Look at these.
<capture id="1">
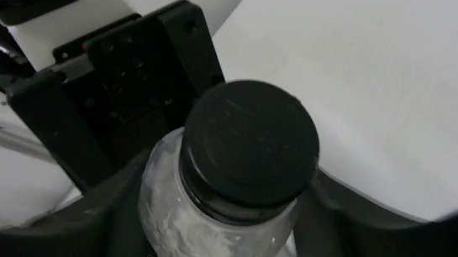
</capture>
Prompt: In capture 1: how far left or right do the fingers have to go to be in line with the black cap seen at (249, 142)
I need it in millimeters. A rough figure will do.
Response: Right: 8 millimetres

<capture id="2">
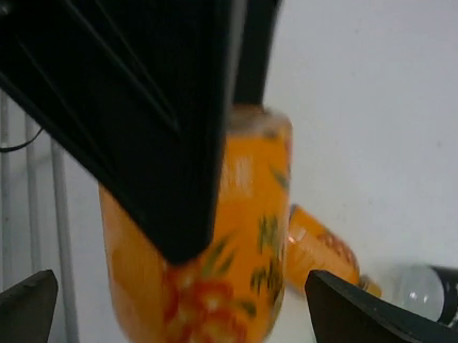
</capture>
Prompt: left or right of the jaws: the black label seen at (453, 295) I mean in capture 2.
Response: Right

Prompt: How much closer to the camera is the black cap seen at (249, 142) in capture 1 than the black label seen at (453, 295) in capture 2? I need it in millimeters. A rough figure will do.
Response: 273 millimetres

